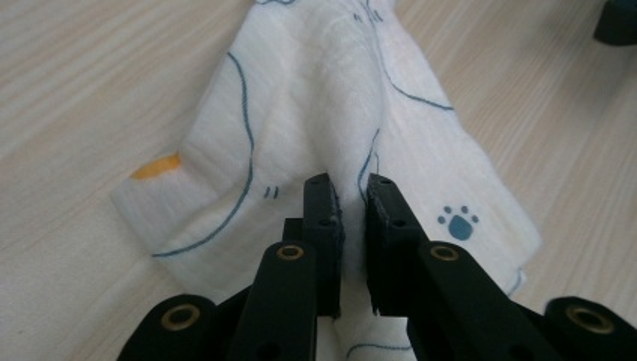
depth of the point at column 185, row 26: 0.141 meters
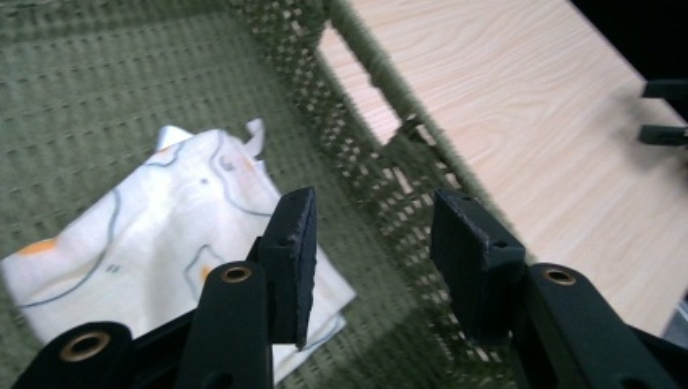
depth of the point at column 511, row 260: 0.072 meters
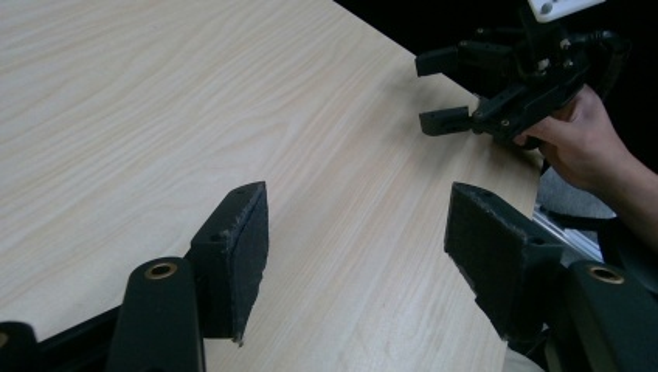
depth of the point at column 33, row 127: 0.216 meters
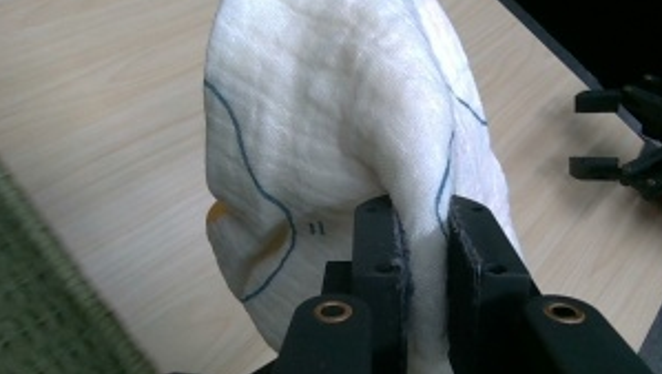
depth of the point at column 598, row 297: 0.378 meters
